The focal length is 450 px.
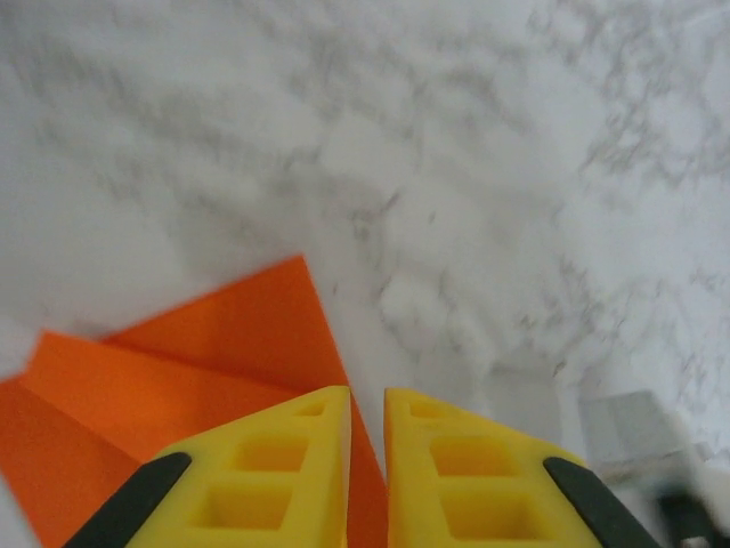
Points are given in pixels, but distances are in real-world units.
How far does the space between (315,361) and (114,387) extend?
0.063 metres

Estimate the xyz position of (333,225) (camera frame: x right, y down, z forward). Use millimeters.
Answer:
(-11, -17, 165)

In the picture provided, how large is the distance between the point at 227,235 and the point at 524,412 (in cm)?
17.8

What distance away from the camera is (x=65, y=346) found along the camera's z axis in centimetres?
11.4

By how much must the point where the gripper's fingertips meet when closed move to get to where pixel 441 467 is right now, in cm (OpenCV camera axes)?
(1.2, 0.2, -2.4)

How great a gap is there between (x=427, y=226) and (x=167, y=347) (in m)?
0.114

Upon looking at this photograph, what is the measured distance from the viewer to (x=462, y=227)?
208mm

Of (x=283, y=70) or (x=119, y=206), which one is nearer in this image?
(x=119, y=206)

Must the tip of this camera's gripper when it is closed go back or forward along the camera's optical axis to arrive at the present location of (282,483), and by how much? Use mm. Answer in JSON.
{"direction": "back", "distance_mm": 38}

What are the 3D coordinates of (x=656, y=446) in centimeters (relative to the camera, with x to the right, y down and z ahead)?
(8.4, 5.0, 12.7)

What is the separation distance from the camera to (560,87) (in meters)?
0.264

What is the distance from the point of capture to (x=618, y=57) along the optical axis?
31.2cm

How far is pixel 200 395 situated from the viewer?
133 mm

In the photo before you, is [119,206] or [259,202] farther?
[259,202]

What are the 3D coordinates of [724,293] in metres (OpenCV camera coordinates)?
(0.361, 0.022, 0.441)

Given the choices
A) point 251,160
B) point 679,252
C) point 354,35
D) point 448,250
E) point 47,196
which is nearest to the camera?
point 47,196

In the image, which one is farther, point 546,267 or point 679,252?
point 679,252

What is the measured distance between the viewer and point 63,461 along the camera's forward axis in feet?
0.373

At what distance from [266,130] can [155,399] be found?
0.091 m

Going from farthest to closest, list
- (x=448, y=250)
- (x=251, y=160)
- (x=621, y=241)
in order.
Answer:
(x=621, y=241)
(x=448, y=250)
(x=251, y=160)

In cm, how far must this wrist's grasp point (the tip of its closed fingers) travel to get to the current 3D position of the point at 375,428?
8.5

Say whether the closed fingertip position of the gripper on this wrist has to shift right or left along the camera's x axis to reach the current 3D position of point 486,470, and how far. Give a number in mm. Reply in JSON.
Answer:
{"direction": "right", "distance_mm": 19}

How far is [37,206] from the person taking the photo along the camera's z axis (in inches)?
4.41

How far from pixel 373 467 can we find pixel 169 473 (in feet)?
0.409

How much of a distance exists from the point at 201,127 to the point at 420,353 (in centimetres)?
12.0

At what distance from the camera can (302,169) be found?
0.158 meters

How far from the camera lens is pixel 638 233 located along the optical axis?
32.3 centimetres
